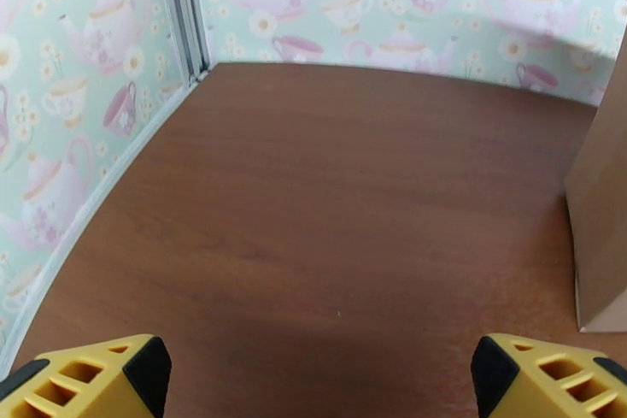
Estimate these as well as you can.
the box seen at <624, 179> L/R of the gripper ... right
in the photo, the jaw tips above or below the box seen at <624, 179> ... below
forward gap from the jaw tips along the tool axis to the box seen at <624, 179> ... 3 in
